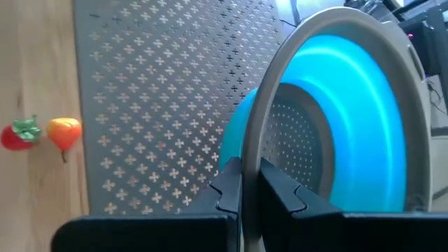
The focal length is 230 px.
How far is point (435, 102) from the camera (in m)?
2.25
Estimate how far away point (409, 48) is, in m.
0.17
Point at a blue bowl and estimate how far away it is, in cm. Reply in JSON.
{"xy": [333, 69], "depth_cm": 18.2}
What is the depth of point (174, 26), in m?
0.21
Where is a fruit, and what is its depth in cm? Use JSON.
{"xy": [21, 134], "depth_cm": 22.9}
